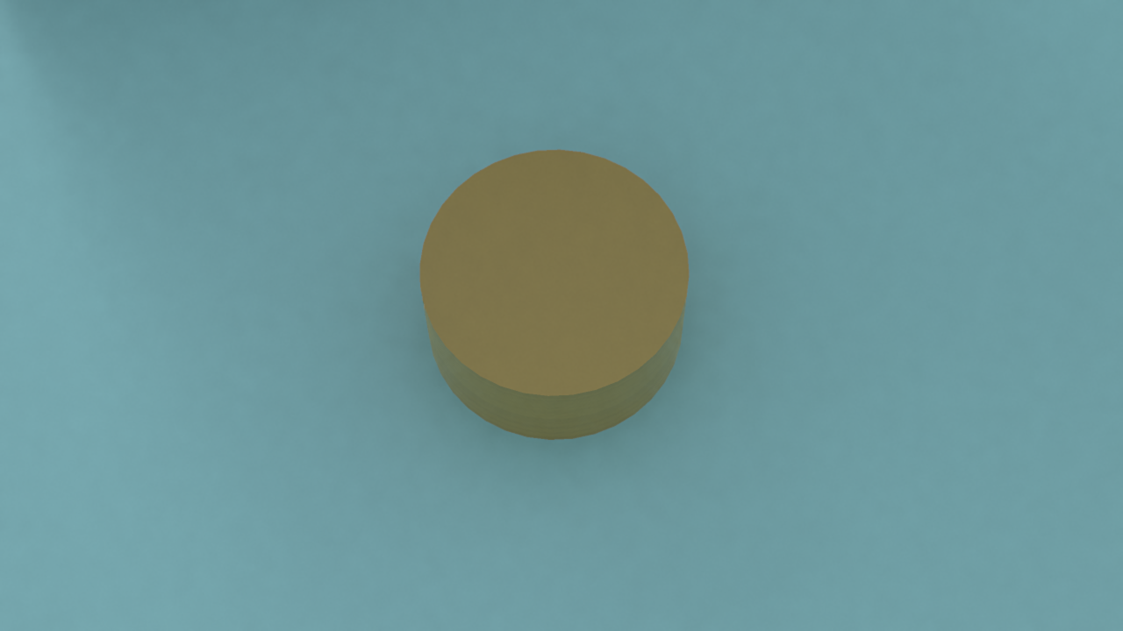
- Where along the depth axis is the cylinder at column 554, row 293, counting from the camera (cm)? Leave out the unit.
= 32.3
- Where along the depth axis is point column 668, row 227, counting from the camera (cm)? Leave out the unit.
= 32.7
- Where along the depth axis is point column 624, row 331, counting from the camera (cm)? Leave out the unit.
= 32.0
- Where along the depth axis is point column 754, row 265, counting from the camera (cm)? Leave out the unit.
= 34.8
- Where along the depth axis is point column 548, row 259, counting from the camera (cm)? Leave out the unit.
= 32.5
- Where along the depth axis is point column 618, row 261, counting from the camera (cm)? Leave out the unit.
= 32.5
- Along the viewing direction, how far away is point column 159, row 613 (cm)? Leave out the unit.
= 32.5
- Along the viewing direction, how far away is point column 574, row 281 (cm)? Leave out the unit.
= 32.4
